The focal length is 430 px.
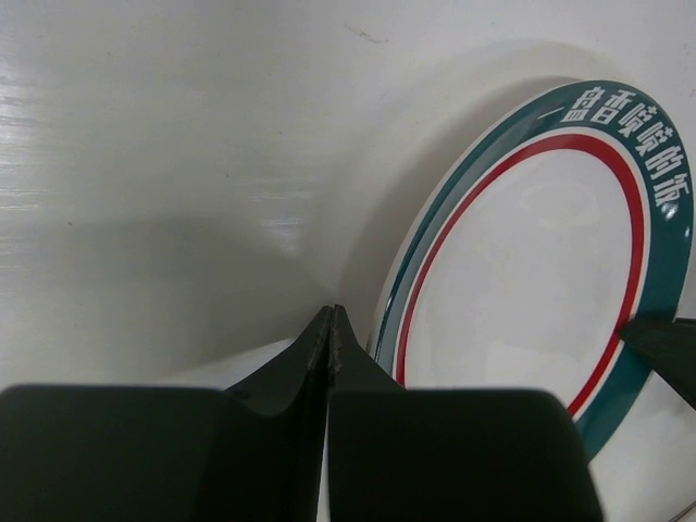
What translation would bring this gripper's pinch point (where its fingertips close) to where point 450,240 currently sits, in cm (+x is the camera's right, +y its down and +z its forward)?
(4.4, -2.5, 0.7)

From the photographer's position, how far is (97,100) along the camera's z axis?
0.306 feet

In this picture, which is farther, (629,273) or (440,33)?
(629,273)

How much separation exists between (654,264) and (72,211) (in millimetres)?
256

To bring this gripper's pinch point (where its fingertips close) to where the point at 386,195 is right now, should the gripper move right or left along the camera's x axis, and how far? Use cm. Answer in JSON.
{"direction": "right", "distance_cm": 1.9}

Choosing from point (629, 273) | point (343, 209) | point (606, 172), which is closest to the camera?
point (343, 209)

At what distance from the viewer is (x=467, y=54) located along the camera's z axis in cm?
13.7

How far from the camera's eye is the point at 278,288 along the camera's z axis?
0.132m

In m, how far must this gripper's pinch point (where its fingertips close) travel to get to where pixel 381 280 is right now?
0.021

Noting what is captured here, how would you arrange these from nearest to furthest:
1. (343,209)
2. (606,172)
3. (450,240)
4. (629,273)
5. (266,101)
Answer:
1. (266,101)
2. (343,209)
3. (450,240)
4. (606,172)
5. (629,273)

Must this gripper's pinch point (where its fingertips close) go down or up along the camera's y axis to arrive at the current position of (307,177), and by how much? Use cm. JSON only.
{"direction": "up", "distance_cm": 4.2}

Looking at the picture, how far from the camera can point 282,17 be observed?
0.347ft

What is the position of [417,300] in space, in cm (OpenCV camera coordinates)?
(2.6, 1.3, 15.8)

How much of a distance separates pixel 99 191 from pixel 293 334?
0.071m

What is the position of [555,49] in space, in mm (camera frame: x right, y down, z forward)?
(76, -79, 155)

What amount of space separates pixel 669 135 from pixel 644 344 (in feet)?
0.352

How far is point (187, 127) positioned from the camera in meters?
0.104

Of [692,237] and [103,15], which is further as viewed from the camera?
[692,237]

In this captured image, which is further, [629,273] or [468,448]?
[629,273]

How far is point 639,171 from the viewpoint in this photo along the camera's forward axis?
18.8 cm

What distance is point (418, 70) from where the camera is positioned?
0.425ft

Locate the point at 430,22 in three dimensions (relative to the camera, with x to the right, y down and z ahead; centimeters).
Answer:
(2.4, -7.2, 12.6)

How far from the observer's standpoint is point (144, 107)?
0.322ft

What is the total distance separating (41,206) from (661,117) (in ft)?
0.725

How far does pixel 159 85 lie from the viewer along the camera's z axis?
9.8 centimetres

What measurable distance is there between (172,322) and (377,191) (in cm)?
7.3

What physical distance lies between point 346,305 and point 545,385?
0.138 m
